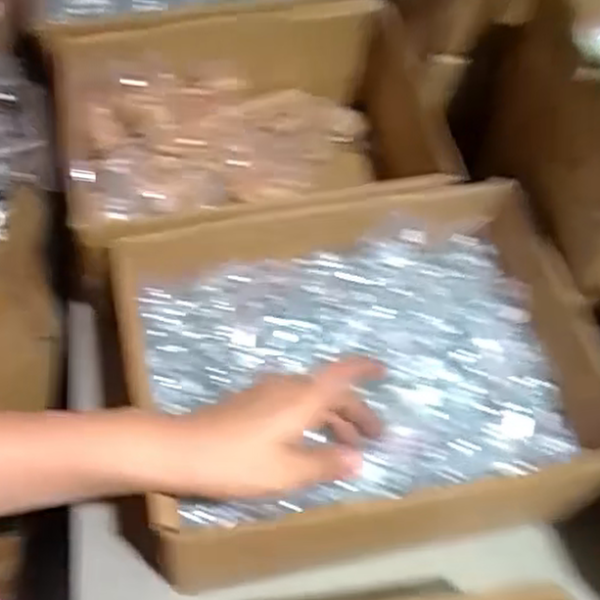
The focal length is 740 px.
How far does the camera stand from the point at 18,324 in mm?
691

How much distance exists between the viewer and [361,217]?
0.595 m

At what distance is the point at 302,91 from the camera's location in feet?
2.514

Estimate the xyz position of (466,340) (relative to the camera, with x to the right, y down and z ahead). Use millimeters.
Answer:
(124, 34, 579)

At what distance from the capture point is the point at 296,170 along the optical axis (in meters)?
0.738

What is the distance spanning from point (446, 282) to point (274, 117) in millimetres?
260

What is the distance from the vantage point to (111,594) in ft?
1.766

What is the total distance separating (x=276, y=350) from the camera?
0.548 metres

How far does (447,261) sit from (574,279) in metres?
0.103

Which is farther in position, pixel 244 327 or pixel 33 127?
pixel 33 127

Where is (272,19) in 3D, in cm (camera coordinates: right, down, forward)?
(-2.9, -25.4, 73.3)

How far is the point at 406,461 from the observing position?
1.707ft

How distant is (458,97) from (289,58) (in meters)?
0.162

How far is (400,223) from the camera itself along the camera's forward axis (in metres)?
0.603

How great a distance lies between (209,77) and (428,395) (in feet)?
1.260

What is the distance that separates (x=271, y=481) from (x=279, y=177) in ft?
1.230

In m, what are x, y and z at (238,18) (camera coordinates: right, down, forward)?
(-0.060, -0.252, 0.722)

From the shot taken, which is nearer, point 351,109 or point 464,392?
point 464,392

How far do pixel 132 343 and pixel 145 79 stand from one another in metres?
0.279

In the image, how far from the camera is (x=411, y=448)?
523 millimetres
